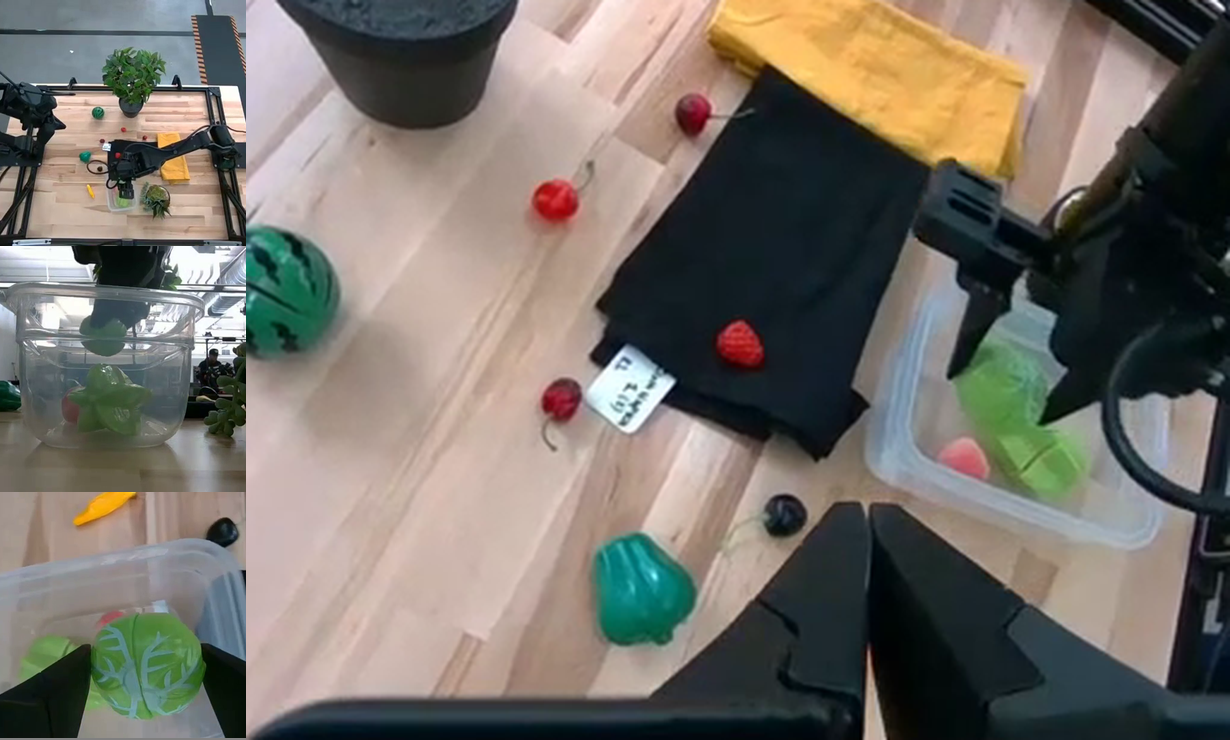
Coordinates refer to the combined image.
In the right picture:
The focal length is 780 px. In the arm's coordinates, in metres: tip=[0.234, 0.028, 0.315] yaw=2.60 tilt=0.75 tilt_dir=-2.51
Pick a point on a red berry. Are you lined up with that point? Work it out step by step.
Red berry: at (737, 345)
Spot straight below the gripper: (617, 636)
Error right in the image: about 0.057 m
Error up in the image: about 0.166 m
Image right, in the arm's axes = (cos(yaw), sin(yaw)) = (cos(2.60), sin(2.60)) = (-0.857, 0.516)
Image up, in the arm's axes = (-sin(yaw), cos(yaw)) = (-0.516, -0.857)
Move = error right * image right + error up * image up = 0.057 * (-0.857, 0.516) + 0.166 * (-0.516, -0.857) = (-0.135, -0.113) m
New position = tip + move = (0.234, 0.028) + (-0.135, -0.113) = (0.099, -0.085) m
Length of the move = sqrt((-0.135)^2 + (-0.113)^2) = 0.176 m
Lined up (within 0.02 m)? 0.176 >= 0.02, so no
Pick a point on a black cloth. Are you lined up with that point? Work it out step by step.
Black cloth: at (776, 257)
Spot straight below the gripper: (617, 636)
Error right in the image: about 0.084 m
Error up in the image: about 0.235 m
Image right, in the arm's axes = (cos(yaw), sin(yaw)) = (cos(2.60), sin(2.60)) = (-0.857, 0.516)
Image up, in the arm's axes = (-sin(yaw), cos(yaw)) = (-0.516, -0.857)
Move = error right * image right + error up * image up = 0.084 * (-0.857, 0.516) + 0.235 * (-0.516, -0.857) = (-0.193, -0.158) m
New position = tip + move = (0.234, 0.028) + (-0.193, -0.158) = (0.041, -0.130) m
Length of the move = sqrt((-0.193)^2 + (-0.158)^2) = 0.249 m
Lined up (within 0.02 m)? 0.249 >= 0.02, so no
